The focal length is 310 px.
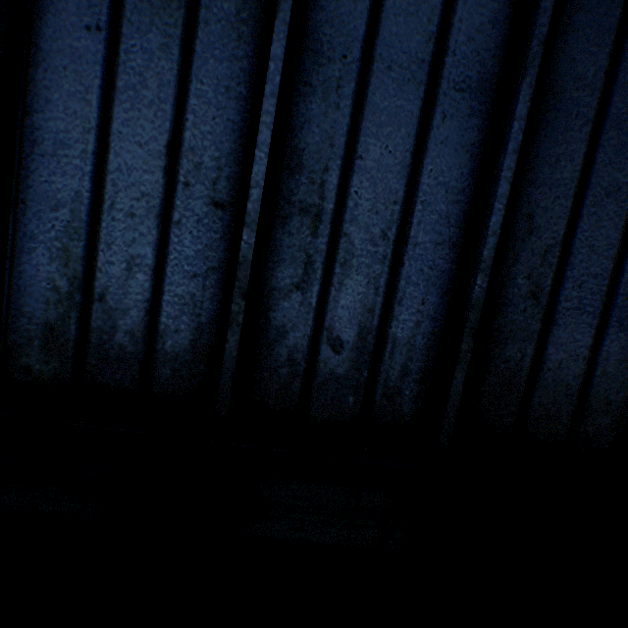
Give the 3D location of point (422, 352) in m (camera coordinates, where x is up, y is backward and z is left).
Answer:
(-0.26, -2.08, -0.72)

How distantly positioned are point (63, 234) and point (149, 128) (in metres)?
0.79

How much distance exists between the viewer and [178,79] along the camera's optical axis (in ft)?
5.83

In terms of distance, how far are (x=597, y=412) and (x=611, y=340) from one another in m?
0.52

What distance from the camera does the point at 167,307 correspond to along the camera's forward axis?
6.30 ft

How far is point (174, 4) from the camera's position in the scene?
173 cm

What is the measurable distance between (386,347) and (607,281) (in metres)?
1.57

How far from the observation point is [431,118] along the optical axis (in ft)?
6.25

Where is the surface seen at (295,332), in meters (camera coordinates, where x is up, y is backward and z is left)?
(-0.12, -2.00, 0.12)

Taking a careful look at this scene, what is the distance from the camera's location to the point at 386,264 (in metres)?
1.99

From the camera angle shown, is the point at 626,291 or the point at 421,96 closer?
the point at 421,96

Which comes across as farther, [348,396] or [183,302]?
[348,396]

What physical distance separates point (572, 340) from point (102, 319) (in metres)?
3.06

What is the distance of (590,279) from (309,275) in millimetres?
1885

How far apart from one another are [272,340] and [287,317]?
18cm

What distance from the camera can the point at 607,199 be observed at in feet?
6.72

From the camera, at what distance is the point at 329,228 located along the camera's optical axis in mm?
1937

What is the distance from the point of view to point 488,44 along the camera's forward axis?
6.17ft

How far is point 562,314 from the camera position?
212 centimetres

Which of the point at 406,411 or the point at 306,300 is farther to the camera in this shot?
the point at 406,411

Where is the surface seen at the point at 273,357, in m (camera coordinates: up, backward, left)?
(-0.28, -2.01, 0.26)
